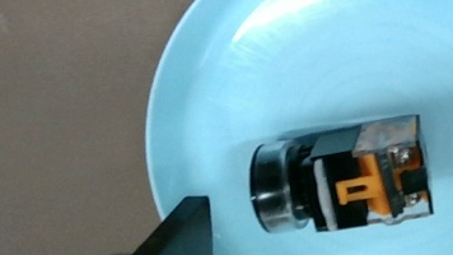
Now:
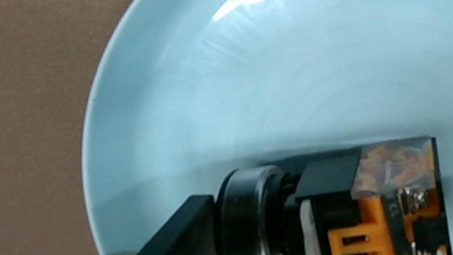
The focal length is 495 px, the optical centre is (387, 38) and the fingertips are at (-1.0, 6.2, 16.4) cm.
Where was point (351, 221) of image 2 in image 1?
[353, 174]
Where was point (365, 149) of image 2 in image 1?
[364, 125]
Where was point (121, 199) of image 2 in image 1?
[174, 173]
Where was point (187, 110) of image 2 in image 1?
[224, 100]
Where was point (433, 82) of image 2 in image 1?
[416, 70]
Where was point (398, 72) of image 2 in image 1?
[389, 63]
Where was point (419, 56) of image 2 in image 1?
[404, 51]
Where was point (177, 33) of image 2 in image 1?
[214, 41]
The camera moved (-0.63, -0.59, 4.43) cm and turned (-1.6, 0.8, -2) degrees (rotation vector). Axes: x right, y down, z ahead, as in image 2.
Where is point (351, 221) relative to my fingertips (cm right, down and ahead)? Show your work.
In image 1: (353, 174)
Lens distortion: small
With the camera's turn undone = (353, 174) rotated by (1.6, -0.8, 2) degrees = (342, 158)
Disparity in y = 158 − 221 = -63 px
Pixels from centre = 158 − 38 = 120 px
Depth = (focal length × move down − pixels from centre × move ahead) / disparity = (495 × (-0.59) − 120 × 4.43) / (-63) = (-292.05 − 531.6) / (-63) = -823.65 / (-63) = 13.1 cm
Right of the camera = (x − centre x) × depth / focal length = (351 − 387) × 13.1 / 495 = -1.0 cm
Down from the camera = (y − centre y) × depth / focal length = (221 − 38) × 13.1 / 495 = 4.8 cm
Offset = (right, down, depth) − fingertips = (-1.0, 4.8, 13.1) − (-1.0, 6.2, 16.4) = (0.0, -1.4, -3.3) cm
Would closing now pinch that exact spot? maybe
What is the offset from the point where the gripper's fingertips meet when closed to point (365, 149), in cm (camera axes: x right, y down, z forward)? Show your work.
In image 1: (364, 125)
Lens distortion: small
With the camera's turn undone = (364, 125) rotated by (1.6, -0.8, 2) degrees = (354, 110)
Disparity in y = 110 − 149 = -39 px
Pixels from centre = 110 − 38 = 72 px
Depth = (focal length × move down − pixels from centre × move ahead) / disparity = (495 × (-0.59) − 72 × 4.43) / (-39) = (-292.05 − 318.96) / (-39) = -611.01 / (-39) = 15.7 cm
Right of the camera = (x − centre x) × depth / focal length = (365 − 387) × 15.7 / 495 = -0.7 cm
Down from the camera = (y − centre y) × depth / focal length = (149 − 38) × 15.7 / 495 = 3.5 cm
Offset = (right, down, depth) − fingertips = (-0.7, 3.5, 15.7) − (-1.0, 6.2, 16.4) = (0.3, -2.7, -0.7) cm
Would closing now pinch that exact spot? no
